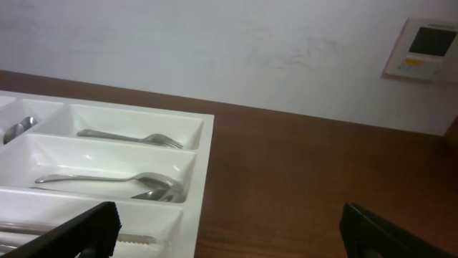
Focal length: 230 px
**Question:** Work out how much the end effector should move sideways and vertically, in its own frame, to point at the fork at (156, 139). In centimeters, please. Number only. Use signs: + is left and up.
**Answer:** [13.0, -12.2]

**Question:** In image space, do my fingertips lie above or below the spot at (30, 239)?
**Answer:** above

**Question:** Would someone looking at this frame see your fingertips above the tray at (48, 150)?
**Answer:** no

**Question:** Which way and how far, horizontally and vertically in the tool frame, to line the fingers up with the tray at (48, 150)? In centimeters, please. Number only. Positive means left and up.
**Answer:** [25.9, -9.6]

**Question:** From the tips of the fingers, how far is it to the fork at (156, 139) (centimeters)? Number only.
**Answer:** 35.0

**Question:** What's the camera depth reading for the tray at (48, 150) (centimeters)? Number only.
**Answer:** 33.1

